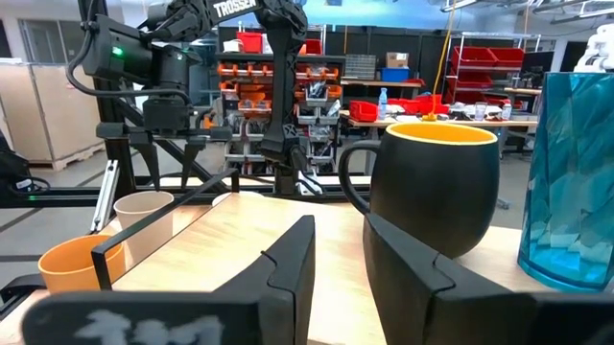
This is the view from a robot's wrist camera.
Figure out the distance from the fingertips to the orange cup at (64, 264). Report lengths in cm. 39.5 centimetres from the fingertips.
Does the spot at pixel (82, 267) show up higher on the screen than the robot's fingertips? No.
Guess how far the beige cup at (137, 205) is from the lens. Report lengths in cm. Looks like 46.0 centimetres.
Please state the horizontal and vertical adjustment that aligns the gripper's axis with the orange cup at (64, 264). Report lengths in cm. It's 29.5 centimetres to the left and 16.9 centimetres down.
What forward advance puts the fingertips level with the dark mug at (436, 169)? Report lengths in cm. 11.2 centimetres or so.
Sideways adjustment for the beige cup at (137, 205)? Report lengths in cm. Approximately 26.6 centimetres to the left.
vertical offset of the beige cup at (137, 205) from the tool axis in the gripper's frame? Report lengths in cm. The gripper's vertical error to the beige cup at (137, 205), expressed in its own frame, is 15.1 centimetres down.
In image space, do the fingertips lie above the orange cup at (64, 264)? Yes.
